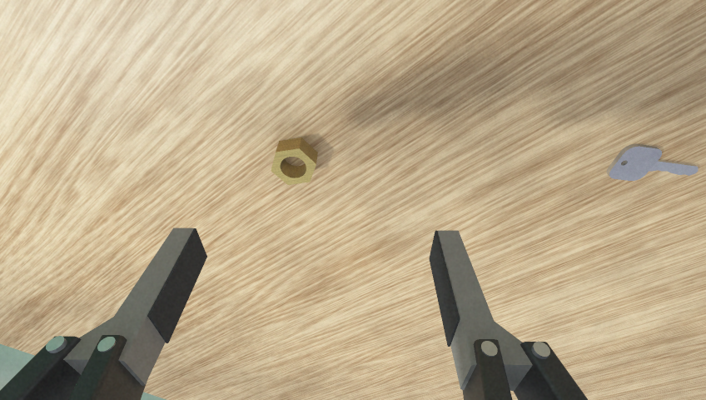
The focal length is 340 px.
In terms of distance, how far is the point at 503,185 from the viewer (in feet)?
0.786

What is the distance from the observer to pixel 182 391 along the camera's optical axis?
0.471 meters

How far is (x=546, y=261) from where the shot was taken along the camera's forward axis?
0.963ft

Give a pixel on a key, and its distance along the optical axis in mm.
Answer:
[643,163], 224 mm

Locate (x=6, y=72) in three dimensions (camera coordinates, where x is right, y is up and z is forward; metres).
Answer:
(-0.192, 0.070, 0.187)

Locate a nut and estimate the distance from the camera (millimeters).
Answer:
(291,170), 224 millimeters

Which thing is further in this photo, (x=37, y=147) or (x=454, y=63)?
(x=37, y=147)

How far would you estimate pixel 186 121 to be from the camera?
207 mm

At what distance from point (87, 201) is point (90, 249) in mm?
58

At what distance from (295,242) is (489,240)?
6.23 inches

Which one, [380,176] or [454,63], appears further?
[380,176]

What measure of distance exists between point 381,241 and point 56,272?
289mm

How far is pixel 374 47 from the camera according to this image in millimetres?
180

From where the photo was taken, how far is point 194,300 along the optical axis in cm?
32.9

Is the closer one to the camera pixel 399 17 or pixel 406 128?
pixel 399 17

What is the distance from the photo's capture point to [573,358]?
16.23 inches

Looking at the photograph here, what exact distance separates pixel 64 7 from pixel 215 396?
492mm

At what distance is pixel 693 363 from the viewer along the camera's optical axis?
0.422 m

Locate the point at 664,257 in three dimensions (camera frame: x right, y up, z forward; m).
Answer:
(0.267, -0.049, 0.291)
